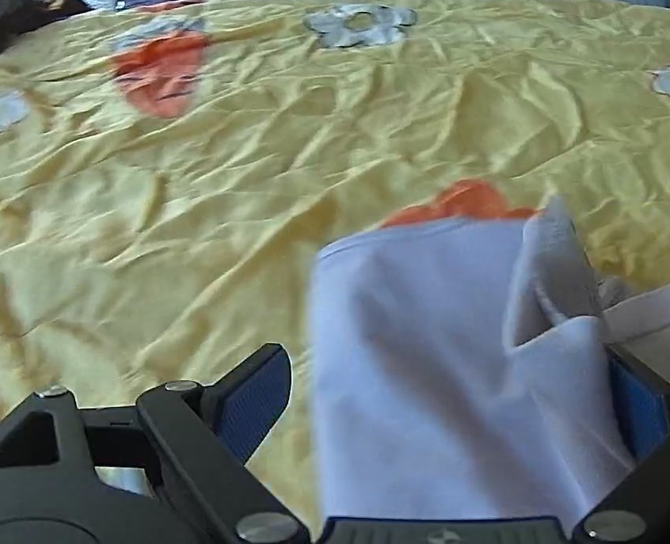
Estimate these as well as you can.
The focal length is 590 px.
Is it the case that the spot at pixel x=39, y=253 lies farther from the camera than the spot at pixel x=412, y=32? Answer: no
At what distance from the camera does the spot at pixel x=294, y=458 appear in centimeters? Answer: Relative to the camera, the spot at pixel x=294, y=458 sits at a depth of 21.6 cm.
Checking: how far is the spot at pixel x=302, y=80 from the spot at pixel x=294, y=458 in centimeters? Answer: As the crow flies, the spot at pixel x=302, y=80 to the spot at pixel x=294, y=458 is 29.6 cm.
